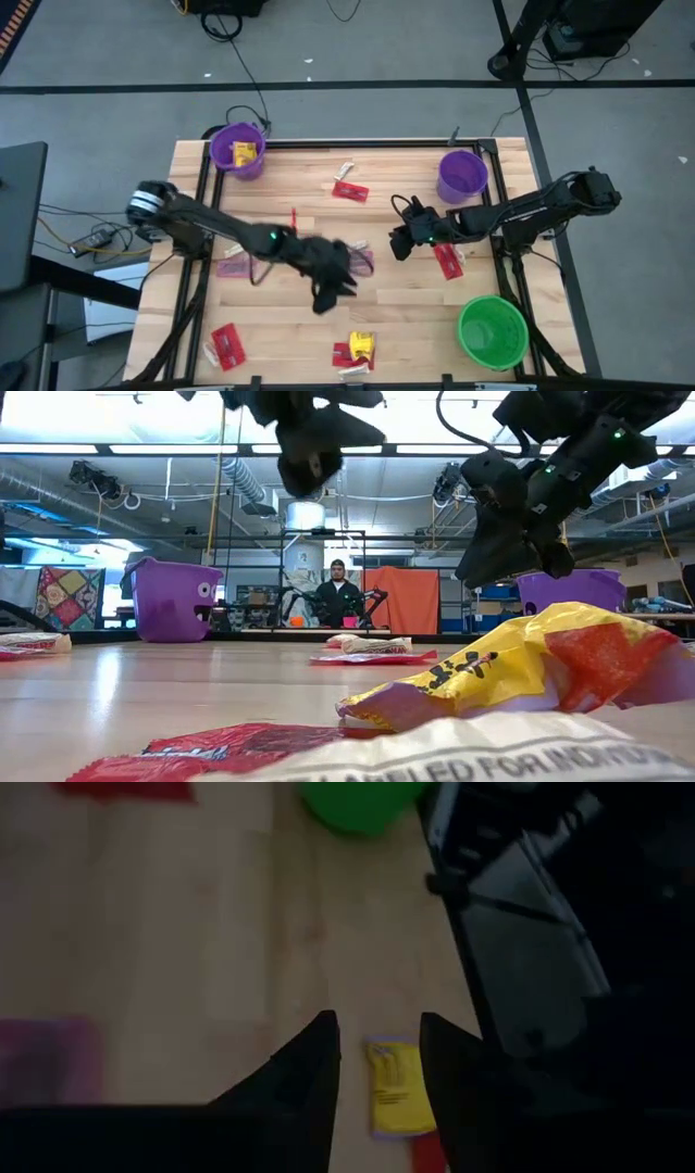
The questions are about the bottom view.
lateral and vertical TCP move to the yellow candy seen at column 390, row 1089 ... Right by 18 millimetres; down by 116 millimetres.
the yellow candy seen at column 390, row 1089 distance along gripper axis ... 124 millimetres.
